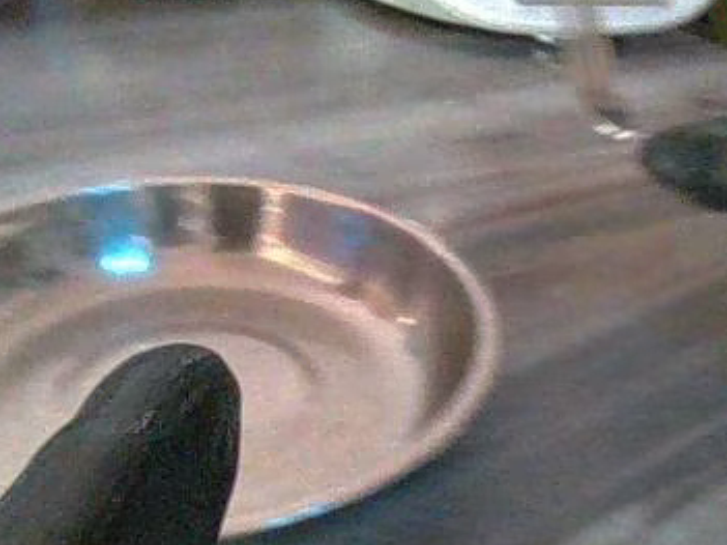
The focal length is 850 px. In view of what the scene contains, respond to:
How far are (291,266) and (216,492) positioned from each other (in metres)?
0.182

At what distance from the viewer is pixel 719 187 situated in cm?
22.1

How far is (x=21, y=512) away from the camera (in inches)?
2.66

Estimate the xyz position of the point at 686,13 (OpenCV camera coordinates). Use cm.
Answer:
(22.4, -17.9, 58.0)

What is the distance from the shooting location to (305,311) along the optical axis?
0.263 m

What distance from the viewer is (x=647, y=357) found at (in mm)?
267

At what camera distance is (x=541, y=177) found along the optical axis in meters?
0.390

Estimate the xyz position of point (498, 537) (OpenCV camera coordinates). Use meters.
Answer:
(0.033, 0.065, 0.200)

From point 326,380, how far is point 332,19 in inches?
16.26

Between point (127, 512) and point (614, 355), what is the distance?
0.222 m

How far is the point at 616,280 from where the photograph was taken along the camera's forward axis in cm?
31.0

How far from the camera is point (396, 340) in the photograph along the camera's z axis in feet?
0.830

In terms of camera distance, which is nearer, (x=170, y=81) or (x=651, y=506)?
(x=651, y=506)

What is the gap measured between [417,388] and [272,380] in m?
0.042

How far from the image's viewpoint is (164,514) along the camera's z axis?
0.256ft

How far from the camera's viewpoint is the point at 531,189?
0.378 m

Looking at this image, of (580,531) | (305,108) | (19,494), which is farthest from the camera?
(305,108)

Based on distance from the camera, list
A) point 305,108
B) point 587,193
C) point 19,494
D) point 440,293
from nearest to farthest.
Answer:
point 19,494 → point 440,293 → point 587,193 → point 305,108

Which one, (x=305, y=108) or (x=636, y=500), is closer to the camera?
(x=636, y=500)

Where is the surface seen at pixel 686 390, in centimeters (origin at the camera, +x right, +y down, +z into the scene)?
(10.1, 3.7, 25.2)

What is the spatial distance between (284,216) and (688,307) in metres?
0.147

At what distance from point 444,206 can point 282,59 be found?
204 mm

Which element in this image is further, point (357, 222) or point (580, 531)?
point (357, 222)
